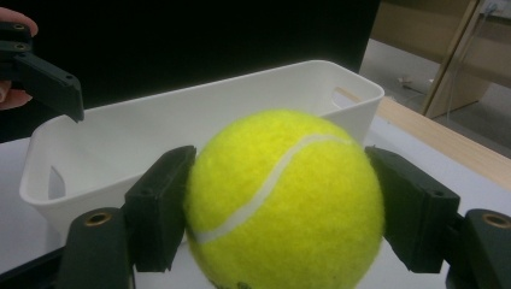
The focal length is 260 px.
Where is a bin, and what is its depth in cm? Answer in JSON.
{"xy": [180, 127], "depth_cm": 25.6}
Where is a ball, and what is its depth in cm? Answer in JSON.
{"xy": [283, 193], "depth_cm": 5.7}
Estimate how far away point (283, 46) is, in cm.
113.1
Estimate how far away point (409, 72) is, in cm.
213.0
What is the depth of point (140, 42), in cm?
87.5
